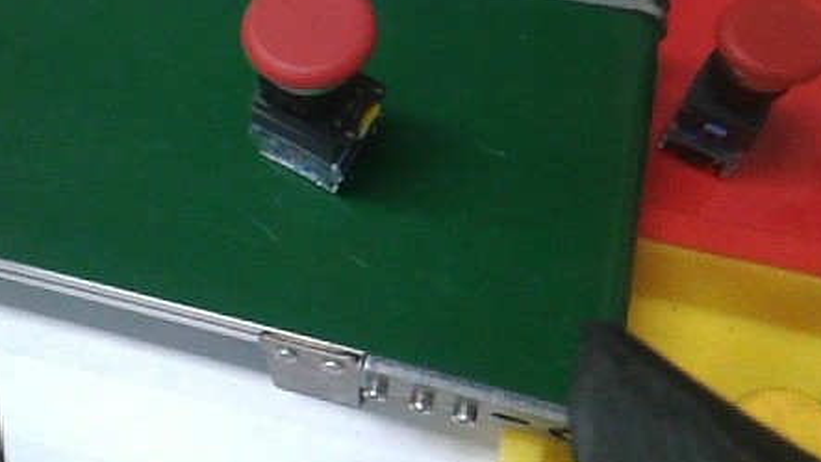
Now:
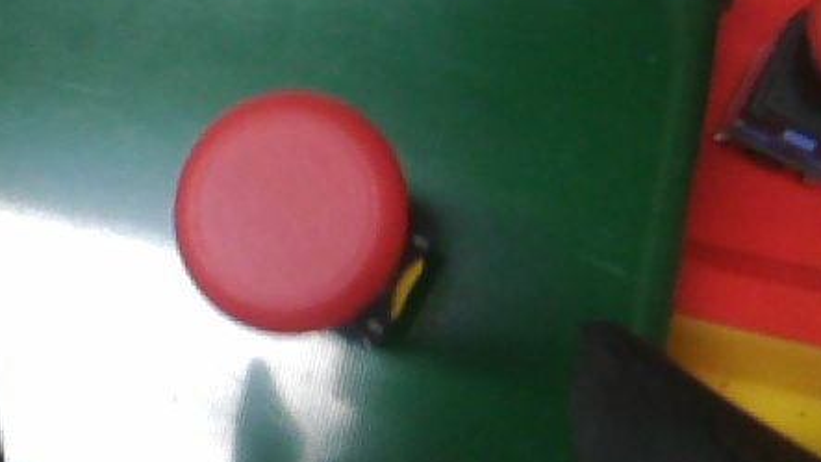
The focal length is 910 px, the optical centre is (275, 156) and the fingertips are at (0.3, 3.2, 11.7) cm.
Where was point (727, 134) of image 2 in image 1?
[667, 138]
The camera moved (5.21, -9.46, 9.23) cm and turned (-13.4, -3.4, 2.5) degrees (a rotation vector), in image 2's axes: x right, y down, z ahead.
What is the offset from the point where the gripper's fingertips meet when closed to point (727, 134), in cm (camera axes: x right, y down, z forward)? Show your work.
Same point in image 1: (667, 138)
Lens distortion: small
With the camera's turn undone = (667, 138) rotated by (13.4, 3.4, -2.5) degrees = (742, -103)
Disparity in y = -103 - 134 = -237 px
Pixels from centre = -103 - 156 = -259 px
Depth = (focal length * move down - pixels from centre * move ahead) / disparity = (910 * (-9.46) - (-259) * 9.23) / (-237) = (-8608.6 - (-2390.57)) / (-237) = -6218.03 / (-237) = 26.2 cm
Right of the camera = (x - centre x) * depth / focal length = (727 - 275) * 26.2 / 910 = 13.0 cm
Down from the camera = (y - centre y) * depth / focal length = (134 - 156) * 26.2 / 910 = -0.6 cm
Offset = (right, down, depth) - fingertips = (13.0, -0.6, 26.2) - (0.3, 3.2, 11.7) = (12.7, -3.8, 14.5) cm
Is that point where the fingertips would close? no
